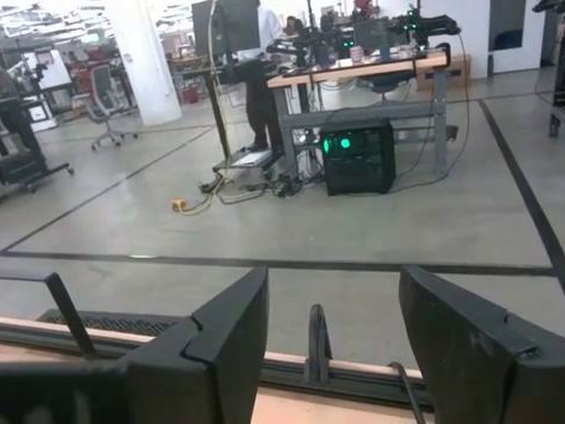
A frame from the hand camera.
<question>Along the viewing direction, how far away is point (67, 197)?</question>
<answer>3.55 m</answer>
<question>Is point (563, 246) in front of point (411, 68), as seen from the camera? Yes or no?</question>
<answer>yes</answer>
<question>Give me the range from the camera to point (487, 197).</question>
<answer>2.34 m</answer>
<question>From the camera, how far is point (72, 216)?</question>
<answer>3.14 m</answer>
